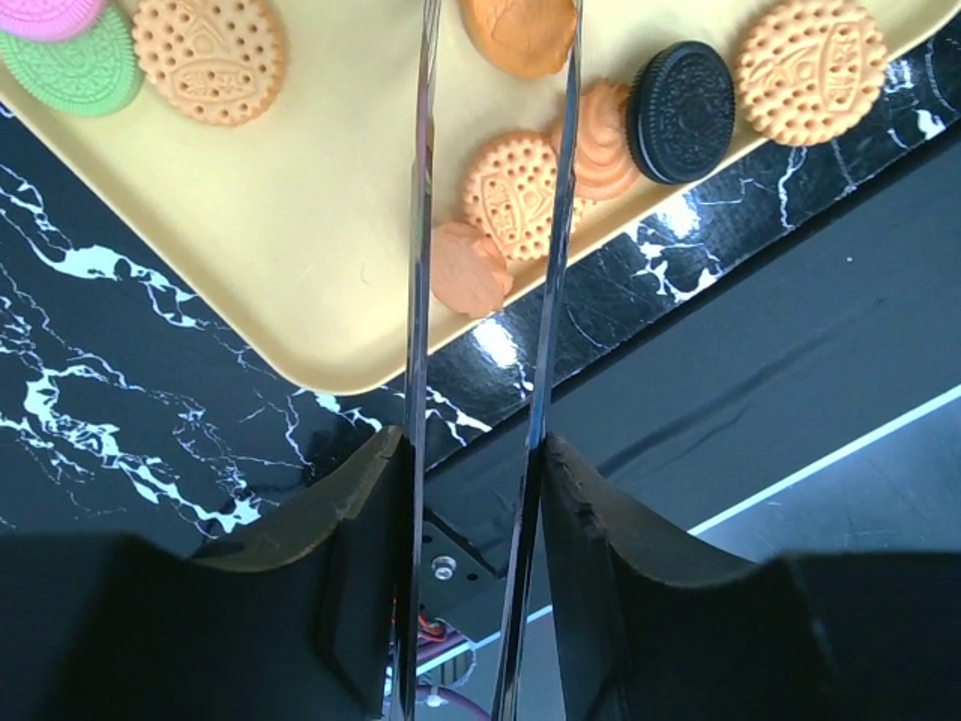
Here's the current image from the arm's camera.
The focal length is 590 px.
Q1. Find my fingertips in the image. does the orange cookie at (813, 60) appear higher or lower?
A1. higher

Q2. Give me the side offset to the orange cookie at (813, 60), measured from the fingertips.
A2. 4.5 inches to the right

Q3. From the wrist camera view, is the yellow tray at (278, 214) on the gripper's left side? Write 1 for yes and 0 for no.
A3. 1

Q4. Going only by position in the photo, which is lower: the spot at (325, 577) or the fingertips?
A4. the spot at (325, 577)

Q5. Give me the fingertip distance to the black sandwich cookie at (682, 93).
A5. around 5.4 inches

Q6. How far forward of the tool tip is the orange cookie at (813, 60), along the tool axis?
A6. around 4.9 inches

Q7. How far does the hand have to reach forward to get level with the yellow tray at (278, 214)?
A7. around 4.5 inches

